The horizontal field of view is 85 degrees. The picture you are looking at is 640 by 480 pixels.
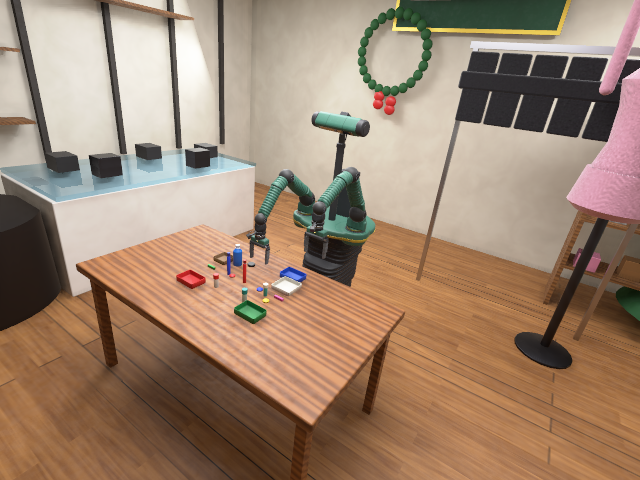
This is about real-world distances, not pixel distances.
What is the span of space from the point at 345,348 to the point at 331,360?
0.355 feet

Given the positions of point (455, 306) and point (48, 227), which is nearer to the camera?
point (48, 227)

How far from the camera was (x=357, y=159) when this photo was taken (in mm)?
5433

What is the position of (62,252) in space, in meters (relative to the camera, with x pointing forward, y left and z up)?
(2.823, 2.074, -0.101)

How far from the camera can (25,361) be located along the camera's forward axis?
7.654 feet

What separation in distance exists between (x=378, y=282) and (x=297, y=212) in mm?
1673

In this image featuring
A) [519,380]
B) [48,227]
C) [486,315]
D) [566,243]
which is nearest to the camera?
[519,380]

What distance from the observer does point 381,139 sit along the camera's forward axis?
5125 mm

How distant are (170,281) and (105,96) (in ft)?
11.665

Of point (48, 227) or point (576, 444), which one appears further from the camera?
point (48, 227)

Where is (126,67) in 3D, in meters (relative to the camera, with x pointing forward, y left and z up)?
(4.406, 2.432, 2.168)

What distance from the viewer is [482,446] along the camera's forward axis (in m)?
2.109

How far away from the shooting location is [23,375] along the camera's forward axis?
223.2 centimetres

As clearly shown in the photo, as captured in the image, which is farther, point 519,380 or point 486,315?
point 486,315

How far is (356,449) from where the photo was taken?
200.9cm

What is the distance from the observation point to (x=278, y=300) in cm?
191.9

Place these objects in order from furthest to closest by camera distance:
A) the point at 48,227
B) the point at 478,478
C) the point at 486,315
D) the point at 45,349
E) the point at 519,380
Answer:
the point at 486,315 → the point at 48,227 → the point at 519,380 → the point at 45,349 → the point at 478,478

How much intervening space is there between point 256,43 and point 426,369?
222.02 inches

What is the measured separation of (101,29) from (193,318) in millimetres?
4140

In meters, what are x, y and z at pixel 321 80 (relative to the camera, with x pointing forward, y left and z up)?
(5.383, -0.023, 2.450)

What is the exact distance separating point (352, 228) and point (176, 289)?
3.649 ft

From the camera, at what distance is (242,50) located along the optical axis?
5.792 m

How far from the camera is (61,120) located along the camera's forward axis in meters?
4.009
